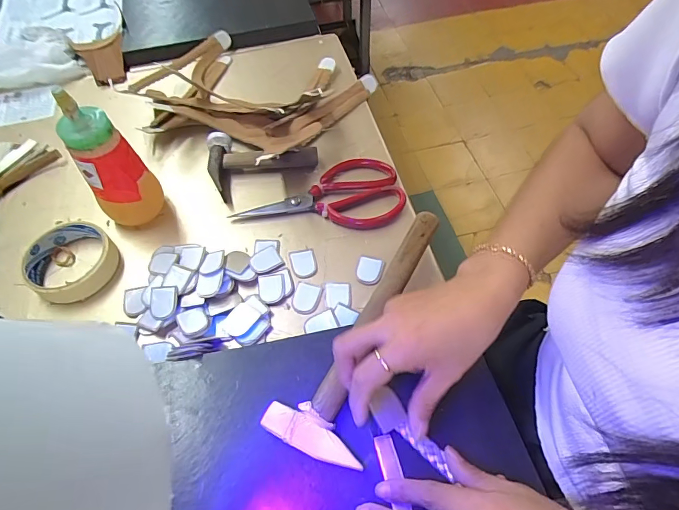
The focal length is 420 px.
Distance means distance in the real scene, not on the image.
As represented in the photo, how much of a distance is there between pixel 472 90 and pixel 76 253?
5.258ft

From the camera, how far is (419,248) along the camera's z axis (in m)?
0.412

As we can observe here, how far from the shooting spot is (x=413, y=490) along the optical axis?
0.968ft

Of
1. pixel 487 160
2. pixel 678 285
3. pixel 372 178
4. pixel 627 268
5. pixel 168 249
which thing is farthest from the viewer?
pixel 487 160

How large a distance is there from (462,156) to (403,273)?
1.230 metres

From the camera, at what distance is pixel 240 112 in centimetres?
55.1

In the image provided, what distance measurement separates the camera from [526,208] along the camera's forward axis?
35.7cm

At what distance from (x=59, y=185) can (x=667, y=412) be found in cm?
60.2

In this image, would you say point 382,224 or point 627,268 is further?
point 382,224

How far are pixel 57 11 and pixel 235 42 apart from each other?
33.8cm

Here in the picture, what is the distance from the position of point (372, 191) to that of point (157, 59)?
16.46 inches

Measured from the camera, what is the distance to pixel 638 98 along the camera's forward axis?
269mm

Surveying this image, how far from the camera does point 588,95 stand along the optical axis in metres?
1.663

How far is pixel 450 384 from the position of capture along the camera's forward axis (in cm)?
30.8

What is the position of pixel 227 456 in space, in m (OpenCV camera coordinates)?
(-0.087, 0.158, 0.328)

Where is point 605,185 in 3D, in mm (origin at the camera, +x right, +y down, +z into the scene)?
(225, -59, 354)

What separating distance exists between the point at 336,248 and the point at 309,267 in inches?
1.50

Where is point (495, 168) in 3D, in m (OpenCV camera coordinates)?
(0.548, -0.303, 1.477)

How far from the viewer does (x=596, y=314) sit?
22.0 cm

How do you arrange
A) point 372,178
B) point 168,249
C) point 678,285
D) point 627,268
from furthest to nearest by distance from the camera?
point 372,178
point 168,249
point 627,268
point 678,285

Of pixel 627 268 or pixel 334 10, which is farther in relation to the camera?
pixel 334 10

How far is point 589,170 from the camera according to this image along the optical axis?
0.361 meters

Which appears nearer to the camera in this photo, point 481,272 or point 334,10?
point 481,272
